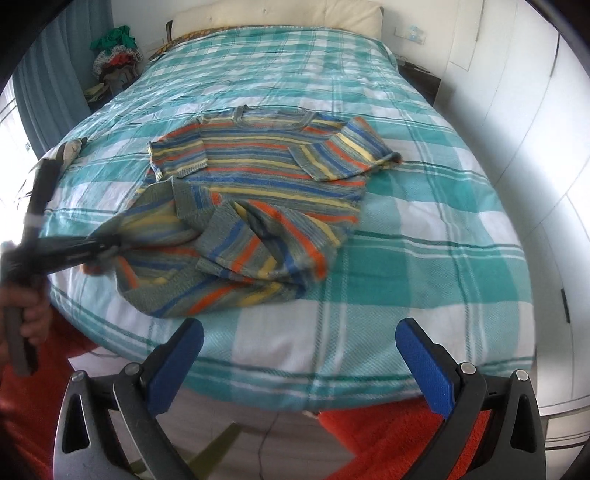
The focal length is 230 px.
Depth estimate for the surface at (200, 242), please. Approx. 0.233 m.
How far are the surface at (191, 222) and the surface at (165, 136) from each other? Approx. 0.281 m.
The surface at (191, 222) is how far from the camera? Approx. 0.249 m.
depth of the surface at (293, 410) Approx. 0.201 m.
